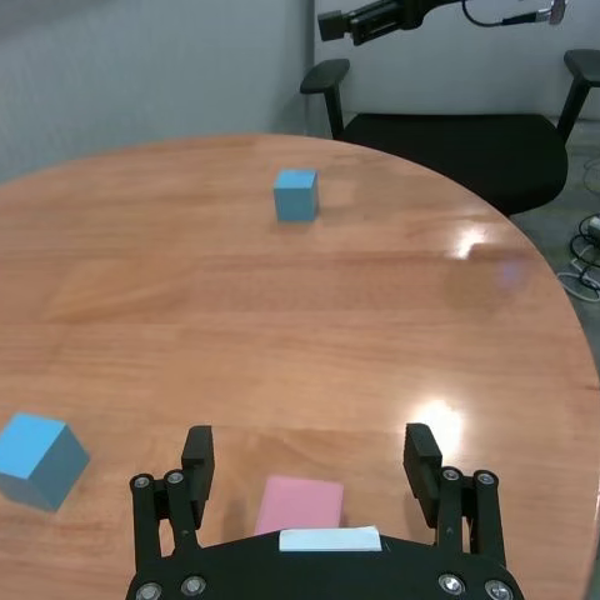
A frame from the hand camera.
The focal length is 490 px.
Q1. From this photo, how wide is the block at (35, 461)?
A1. My estimate is 4.2 cm.

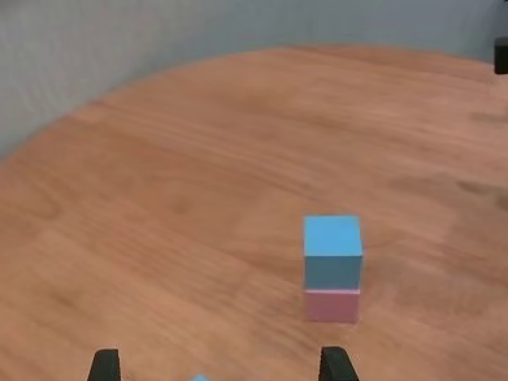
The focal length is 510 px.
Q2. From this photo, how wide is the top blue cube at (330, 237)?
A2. My estimate is 2.9 cm.

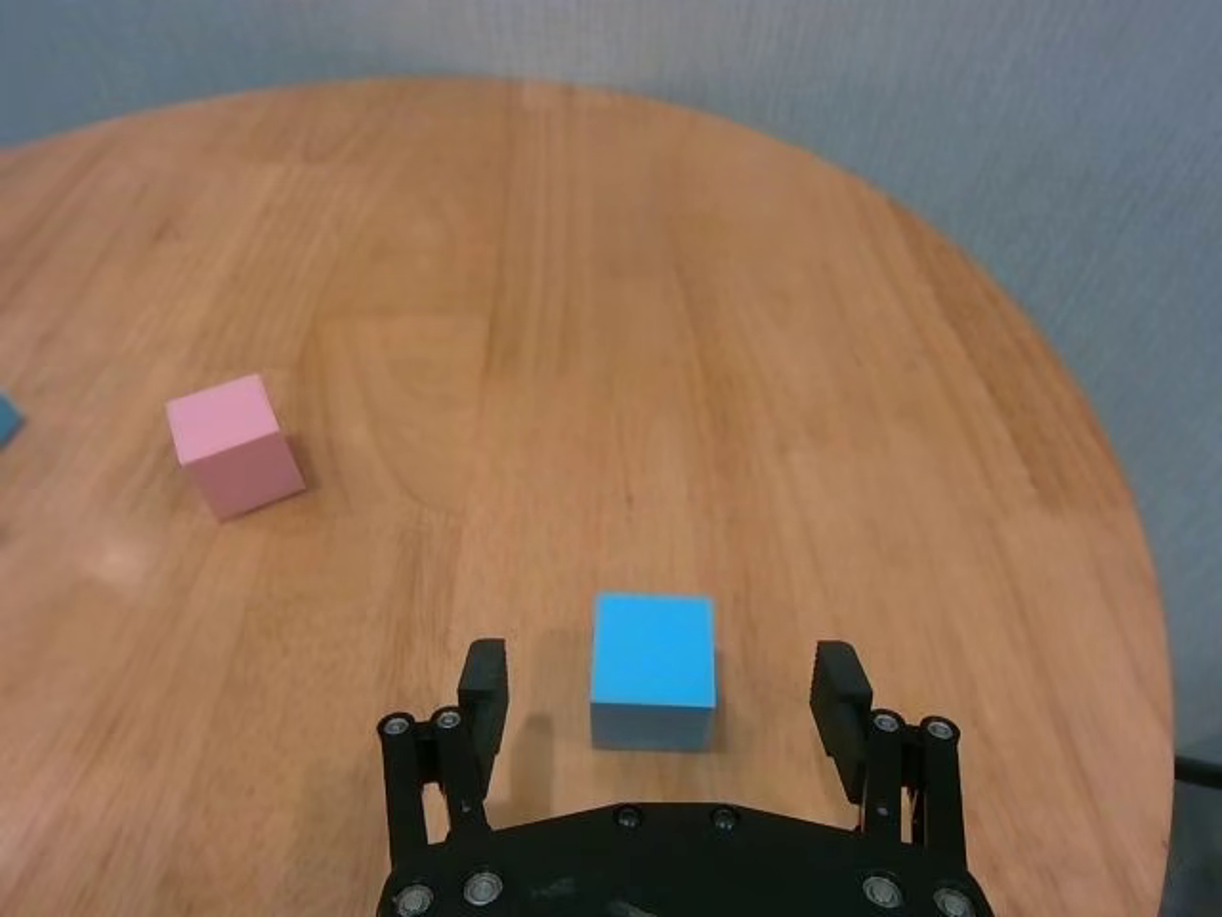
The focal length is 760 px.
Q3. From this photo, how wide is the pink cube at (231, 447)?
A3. My estimate is 3.0 cm.

